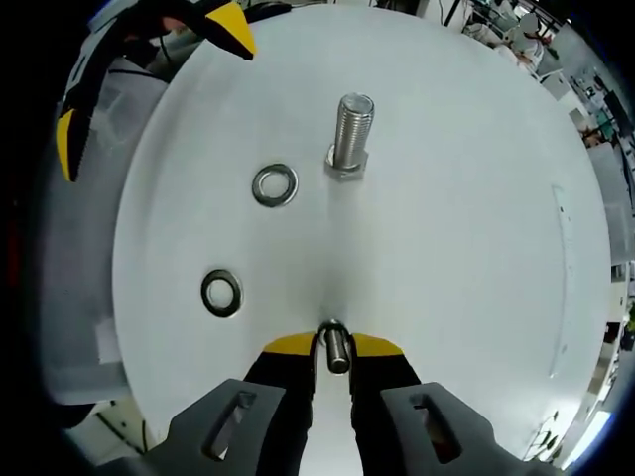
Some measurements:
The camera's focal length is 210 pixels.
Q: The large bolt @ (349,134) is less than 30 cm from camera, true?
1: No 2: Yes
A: 2
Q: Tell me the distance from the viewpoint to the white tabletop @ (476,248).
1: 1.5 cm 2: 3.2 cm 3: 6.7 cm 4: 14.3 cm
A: 4
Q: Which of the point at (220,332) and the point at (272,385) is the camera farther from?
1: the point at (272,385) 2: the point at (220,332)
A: 2
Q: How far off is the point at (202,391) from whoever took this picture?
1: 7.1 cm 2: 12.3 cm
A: 2
